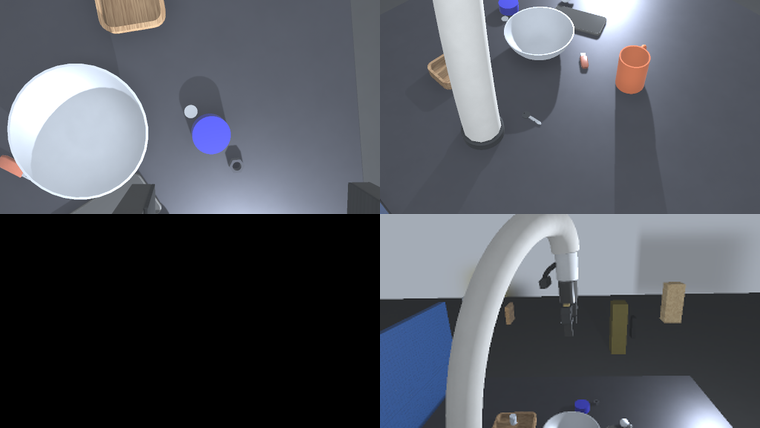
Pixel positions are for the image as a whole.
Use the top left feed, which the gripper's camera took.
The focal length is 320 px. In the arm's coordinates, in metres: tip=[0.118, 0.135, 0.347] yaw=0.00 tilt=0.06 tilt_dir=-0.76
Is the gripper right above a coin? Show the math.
Coin: at (190, 111)
Where the gripper would land: (197, 111)
Error right in the image ≈ -0.009 m
Error up in the image ≈ 0.000 m
Image right, in the arm's axes = (cos(yaw), sin(yaw)) = (cos(0.00), sin(0.00)) = (1.000, 0.000)
Image up, in the arm's axes = (-sin(yaw), cos(yaw)) = (0.000, 1.000)
Move = error right × image right + error up × image up = -0.009 × (1.000, 0.000) + 0.000 × (0.000, 1.000) = (-0.009, 0.000) m
New position = tip + move = (0.118, 0.135) + (-0.009, 0.000) = (0.109, 0.135) m
Distance to move = √((-0.009)² + 0.000²) = 0.009 m
Lined up (within 0.02 m)? 0.009 < 0.02, so yes
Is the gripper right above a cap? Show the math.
Cap: at (211, 134)
Where the gripper would land: (197, 111)
Error right in the image ≈ 0.017 m
Error up in the image ≈ -0.028 m
Image right, in the arm's axes = (cos(yaw), sin(yaw)) = (cos(0.00), sin(0.00)) = (1.000, 0.000)
Image up, in the arm's axes = (-sin(yaw), cos(yaw)) = (0.000, 1.000)
Move = error right × image right + error up × image up = 0.017 × (1.000, 0.000) + (-0.028) × (0.000, 1.000) = (0.017, -0.028) m
New position = tip + move = (0.118, 0.135) + (0.017, -0.028) = (0.135, 0.107) m
Distance to move = √(0.017² + (-0.028)²) = 0.033 m
Lined up (within 0.02 m)? 0.033 ≥ 0.02, so no
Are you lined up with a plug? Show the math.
Plug: at (10, 166)
Where the gripper would land: (197, 111)
Error right in the image ≈ -0.258 m
Error up in the image ≈ -0.073 m
Image right, in the arm's axes = (cos(yaw), sin(yaw)) = (cos(0.00), sin(0.00)) = (1.000, 0.000)
Image up, in the arm's axes = (-sin(yaw), cos(yaw)) = (0.000, 1.000)
Move = error right × image right + error up × image up = -0.258 × (1.000, 0.000) + (-0.073) × (0.000, 1.000) = (-0.258, -0.073) m
New position = tip + move = (0.118, 0.135) + (-0.258, -0.073) = (-0.140, 0.062) m
Distance to move = √((-0.258)² + (-0.073)²) = 0.268 m
Lined up (within 0.02 m)? 0.268 ≥ 0.02, so no
